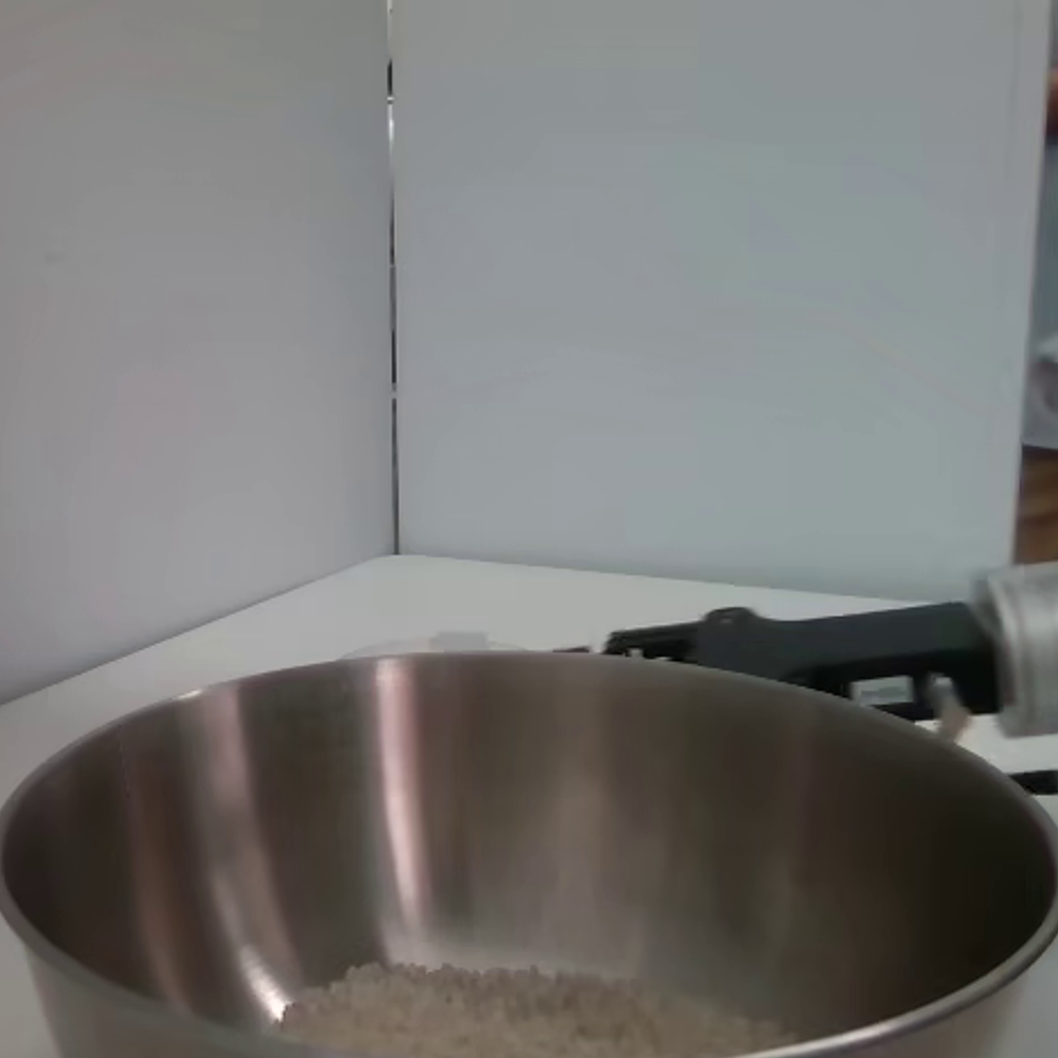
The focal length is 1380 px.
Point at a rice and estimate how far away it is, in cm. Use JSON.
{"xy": [535, 1016], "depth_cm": 37.6}
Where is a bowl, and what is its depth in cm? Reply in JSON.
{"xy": [531, 875], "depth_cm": 40.4}
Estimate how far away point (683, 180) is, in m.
0.834
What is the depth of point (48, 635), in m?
0.682
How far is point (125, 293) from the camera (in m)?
0.703
